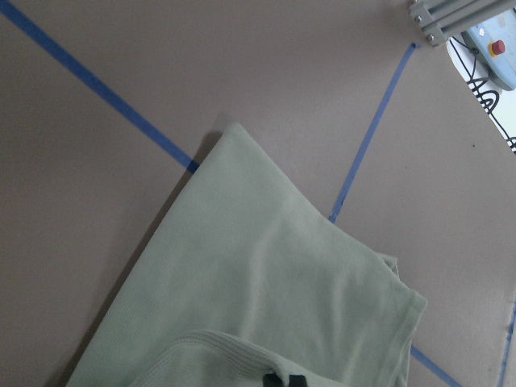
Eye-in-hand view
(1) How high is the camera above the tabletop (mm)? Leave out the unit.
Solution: 294
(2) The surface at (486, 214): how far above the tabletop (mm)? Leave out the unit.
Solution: 0
